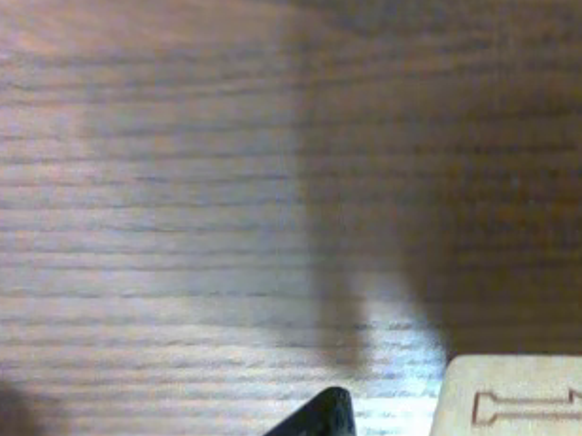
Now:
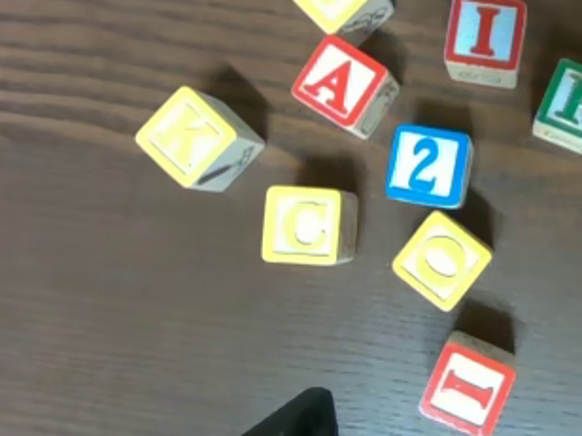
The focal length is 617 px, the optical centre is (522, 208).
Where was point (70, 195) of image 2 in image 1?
out of view
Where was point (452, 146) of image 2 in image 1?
out of view
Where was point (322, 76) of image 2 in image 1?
out of view
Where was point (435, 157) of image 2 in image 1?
out of view
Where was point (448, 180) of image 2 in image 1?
out of view
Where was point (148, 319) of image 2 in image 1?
out of view
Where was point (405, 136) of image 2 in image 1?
out of view
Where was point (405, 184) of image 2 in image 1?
out of view
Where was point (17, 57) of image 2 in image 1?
out of view
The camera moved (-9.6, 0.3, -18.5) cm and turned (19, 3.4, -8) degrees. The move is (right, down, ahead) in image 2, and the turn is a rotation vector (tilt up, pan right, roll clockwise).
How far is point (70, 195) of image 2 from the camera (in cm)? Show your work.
In image 1: out of view, so can't triangulate
Estimated depth ≈ 27.0 cm
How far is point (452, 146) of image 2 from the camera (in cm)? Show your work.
In image 1: out of view, so can't triangulate
Estimated depth ≈ 24.3 cm
